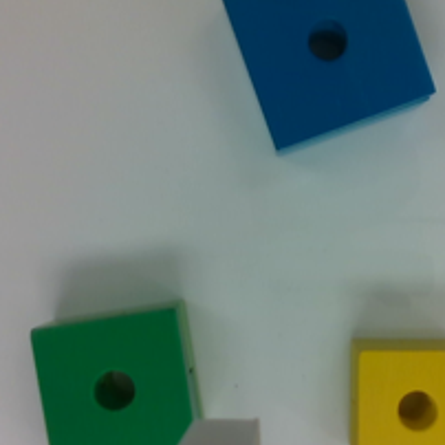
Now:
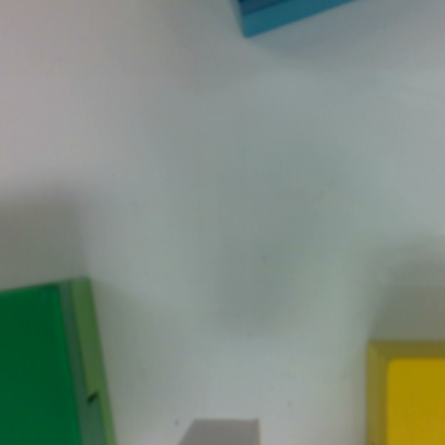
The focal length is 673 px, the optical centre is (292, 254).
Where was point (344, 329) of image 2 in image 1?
[337, 330]
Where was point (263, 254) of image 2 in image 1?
[288, 285]
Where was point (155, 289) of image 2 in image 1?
[223, 306]
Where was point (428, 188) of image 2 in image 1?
[388, 245]
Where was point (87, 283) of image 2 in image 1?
[183, 303]
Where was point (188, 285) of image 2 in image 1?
[243, 303]
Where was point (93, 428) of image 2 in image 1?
[192, 387]
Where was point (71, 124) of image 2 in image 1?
[174, 207]
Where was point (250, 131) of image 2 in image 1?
[280, 211]
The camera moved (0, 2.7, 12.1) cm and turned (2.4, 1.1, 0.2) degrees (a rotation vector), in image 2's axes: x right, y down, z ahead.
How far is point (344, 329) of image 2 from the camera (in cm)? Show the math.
Same point in image 1: (337, 330)
Lens distortion: small
With the camera's turn undone = (337, 330) rotated by (-2.4, -1.1, -0.2) degrees = (325, 358)
Shift in y = 358 - 329 = 29 px
Pixels from centre = 358 - 254 = 104 px
Depth = (focal length * move down - pixels from centre * move ahead) / shift = (673 * 2.7 - 104 * 12.1) / 29 = (1817.1 - 1258.4) / 29 = 558.7 / 29 = 19.3 cm
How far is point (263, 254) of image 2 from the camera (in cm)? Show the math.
Same point in image 1: (288, 285)
Lens distortion: small
With the camera's turn undone = (288, 285) rotated by (-2.4, -1.1, -0.2) degrees = (275, 313)
Shift in y = 313 - 254 = 59 px
Pixels from centre = 313 - 254 = 59 px
Depth = (focal length * move down - pixels from centre * move ahead) / shift = (673 * 2.7 - 59 * 12.1) / 59 = (1817.1 - 713.9) / 59 = 1103.2 / 59 = 18.7 cm
